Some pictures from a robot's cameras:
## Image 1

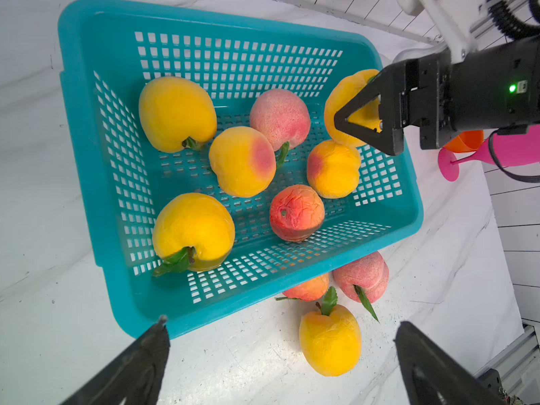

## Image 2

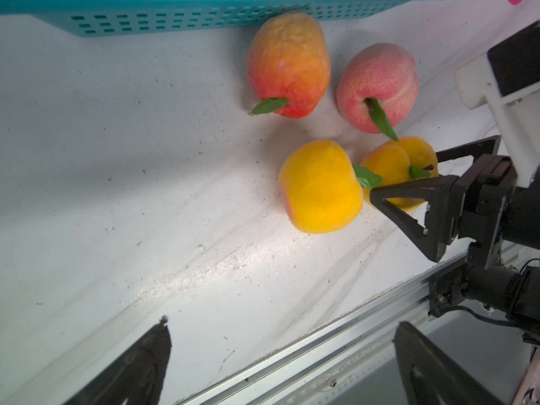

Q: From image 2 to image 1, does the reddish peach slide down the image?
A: yes
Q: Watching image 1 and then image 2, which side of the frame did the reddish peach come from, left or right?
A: left
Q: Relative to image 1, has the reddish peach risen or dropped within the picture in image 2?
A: risen
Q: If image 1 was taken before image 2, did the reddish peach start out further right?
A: no
